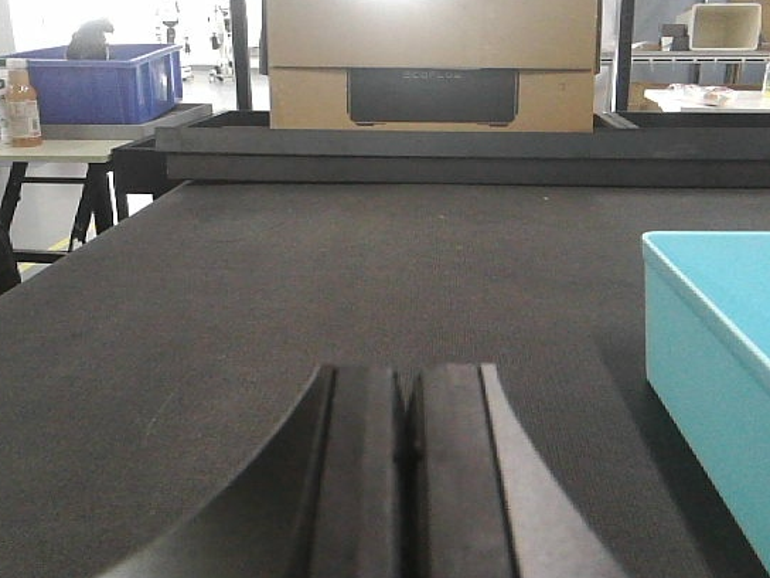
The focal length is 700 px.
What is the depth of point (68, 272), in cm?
68.6
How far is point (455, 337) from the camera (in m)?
0.540
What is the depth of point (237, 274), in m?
0.673
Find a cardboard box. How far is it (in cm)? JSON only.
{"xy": [429, 51], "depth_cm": 97.6}
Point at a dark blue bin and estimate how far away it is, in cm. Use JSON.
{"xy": [91, 84], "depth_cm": 151.7}
